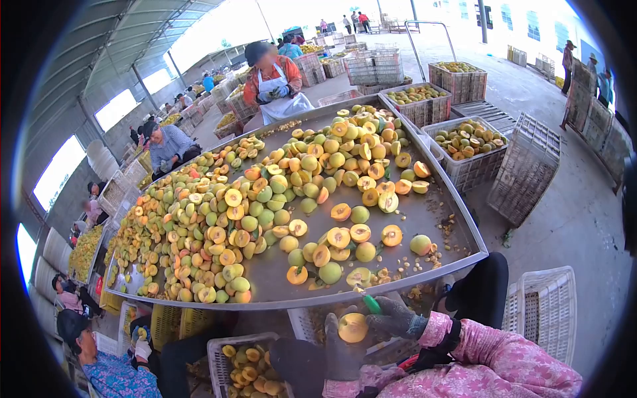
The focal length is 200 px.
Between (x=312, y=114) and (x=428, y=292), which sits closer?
(x=428, y=292)

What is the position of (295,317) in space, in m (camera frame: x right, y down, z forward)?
(-0.111, 0.383, 0.619)

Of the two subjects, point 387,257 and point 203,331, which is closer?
point 387,257

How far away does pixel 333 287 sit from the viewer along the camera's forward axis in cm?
54.0

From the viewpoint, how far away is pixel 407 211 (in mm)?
626

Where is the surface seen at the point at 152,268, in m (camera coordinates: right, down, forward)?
(-0.899, 0.322, 0.718)

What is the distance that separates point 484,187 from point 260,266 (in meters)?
1.254

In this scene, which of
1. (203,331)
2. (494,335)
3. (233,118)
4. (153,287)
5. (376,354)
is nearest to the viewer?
(494,335)

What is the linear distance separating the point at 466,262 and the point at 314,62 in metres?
3.147

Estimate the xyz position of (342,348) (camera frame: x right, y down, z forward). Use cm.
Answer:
(2.8, 27.6, 32.2)

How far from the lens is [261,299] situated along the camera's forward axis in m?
0.569

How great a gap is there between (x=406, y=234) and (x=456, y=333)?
0.346 meters

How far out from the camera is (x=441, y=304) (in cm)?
62.7

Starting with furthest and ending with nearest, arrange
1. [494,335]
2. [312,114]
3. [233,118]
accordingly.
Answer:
[233,118]
[312,114]
[494,335]

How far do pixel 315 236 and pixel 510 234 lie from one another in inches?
41.96

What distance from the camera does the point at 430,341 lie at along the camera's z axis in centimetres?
27.2

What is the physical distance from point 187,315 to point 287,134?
3.844ft

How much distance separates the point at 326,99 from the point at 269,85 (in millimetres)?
505

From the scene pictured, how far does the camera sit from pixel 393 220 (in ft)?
2.008

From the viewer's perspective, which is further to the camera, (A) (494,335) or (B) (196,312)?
(B) (196,312)

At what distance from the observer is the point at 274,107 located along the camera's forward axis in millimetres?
1436

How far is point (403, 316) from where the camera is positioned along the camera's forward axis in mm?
308

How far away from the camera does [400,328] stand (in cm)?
29.9
